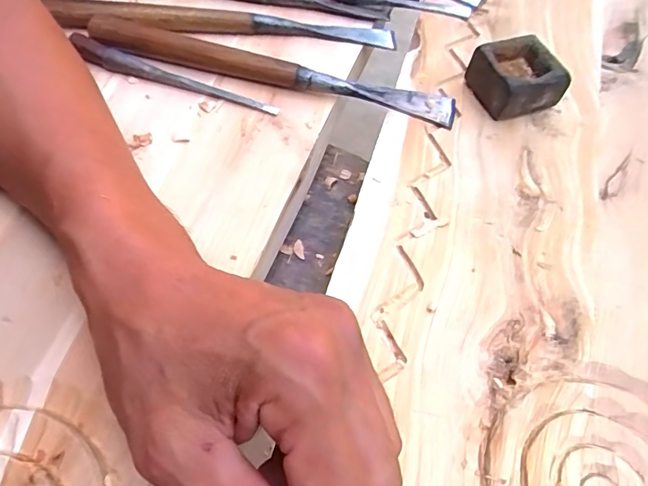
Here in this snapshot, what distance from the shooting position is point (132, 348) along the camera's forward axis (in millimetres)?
163

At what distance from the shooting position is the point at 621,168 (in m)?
0.30

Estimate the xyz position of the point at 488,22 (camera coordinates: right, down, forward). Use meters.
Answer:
(0.130, -0.174, 0.376)

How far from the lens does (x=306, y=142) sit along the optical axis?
305 millimetres

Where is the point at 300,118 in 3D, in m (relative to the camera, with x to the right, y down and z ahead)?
(-0.015, -0.082, 0.314)

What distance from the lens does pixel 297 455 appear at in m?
0.15

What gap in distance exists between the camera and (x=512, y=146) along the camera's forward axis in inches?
12.12

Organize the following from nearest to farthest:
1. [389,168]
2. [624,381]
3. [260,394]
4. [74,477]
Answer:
[260,394] < [74,477] < [624,381] < [389,168]

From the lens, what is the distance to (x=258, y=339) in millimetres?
151

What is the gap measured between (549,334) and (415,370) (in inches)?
2.87

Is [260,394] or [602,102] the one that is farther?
[602,102]

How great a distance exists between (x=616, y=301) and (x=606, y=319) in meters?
0.01

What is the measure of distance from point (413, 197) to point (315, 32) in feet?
0.54

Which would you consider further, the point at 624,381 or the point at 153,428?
the point at 624,381

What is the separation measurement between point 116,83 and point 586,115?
1.040 feet

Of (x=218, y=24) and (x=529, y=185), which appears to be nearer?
(x=529, y=185)

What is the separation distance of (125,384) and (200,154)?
6.61 inches

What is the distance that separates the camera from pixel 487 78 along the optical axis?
0.31 m

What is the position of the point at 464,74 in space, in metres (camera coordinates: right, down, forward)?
(0.098, -0.117, 0.331)

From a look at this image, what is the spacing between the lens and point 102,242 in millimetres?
187

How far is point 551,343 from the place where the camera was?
0.783 ft

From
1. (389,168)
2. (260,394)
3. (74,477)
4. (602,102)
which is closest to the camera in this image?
(260,394)

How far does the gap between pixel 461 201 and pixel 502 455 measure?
0.14m
